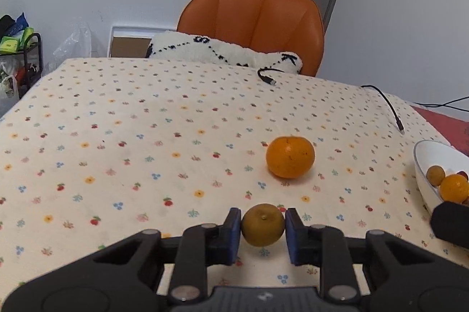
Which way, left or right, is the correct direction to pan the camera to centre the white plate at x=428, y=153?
Right.
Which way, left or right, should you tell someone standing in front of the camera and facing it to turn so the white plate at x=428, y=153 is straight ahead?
Left.
